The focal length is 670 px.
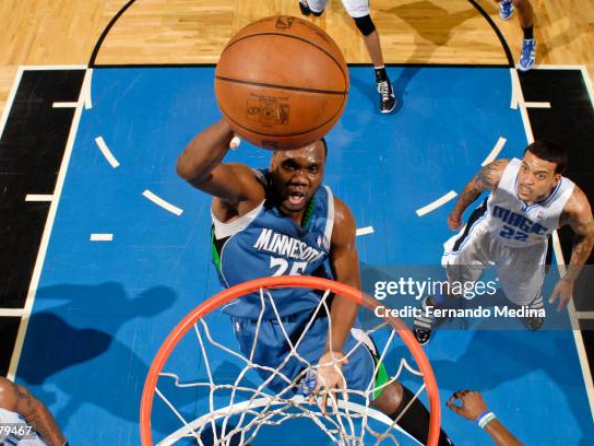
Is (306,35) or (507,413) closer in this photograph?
(306,35)

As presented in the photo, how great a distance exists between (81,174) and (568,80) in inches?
168

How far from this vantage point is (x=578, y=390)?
4.30 metres

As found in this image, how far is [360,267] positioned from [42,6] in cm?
437

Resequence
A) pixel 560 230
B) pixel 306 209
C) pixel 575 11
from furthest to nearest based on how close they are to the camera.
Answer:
pixel 575 11
pixel 560 230
pixel 306 209

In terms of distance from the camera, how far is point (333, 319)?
357 centimetres

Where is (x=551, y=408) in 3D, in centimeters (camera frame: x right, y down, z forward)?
(162, 117, 424)

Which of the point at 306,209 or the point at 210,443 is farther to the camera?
the point at 210,443

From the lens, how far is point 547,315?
15.1 feet

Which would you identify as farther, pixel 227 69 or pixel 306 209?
pixel 306 209

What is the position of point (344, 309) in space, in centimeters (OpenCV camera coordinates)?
(25, 46, 353)

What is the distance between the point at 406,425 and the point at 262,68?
232 cm

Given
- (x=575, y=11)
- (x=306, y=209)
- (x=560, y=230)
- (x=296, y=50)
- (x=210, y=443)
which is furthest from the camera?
(x=575, y=11)

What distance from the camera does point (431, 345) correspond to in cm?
449

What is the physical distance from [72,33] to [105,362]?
3.52 m

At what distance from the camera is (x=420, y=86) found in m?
5.91

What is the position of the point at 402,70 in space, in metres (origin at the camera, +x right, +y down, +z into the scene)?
(0.95, -1.37, 6.03)

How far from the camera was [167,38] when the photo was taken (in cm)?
637

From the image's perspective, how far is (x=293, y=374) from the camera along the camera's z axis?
379cm

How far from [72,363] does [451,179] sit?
3102 millimetres

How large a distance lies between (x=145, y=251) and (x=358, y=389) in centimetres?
202

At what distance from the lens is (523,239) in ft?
13.1

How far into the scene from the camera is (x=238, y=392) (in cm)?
427
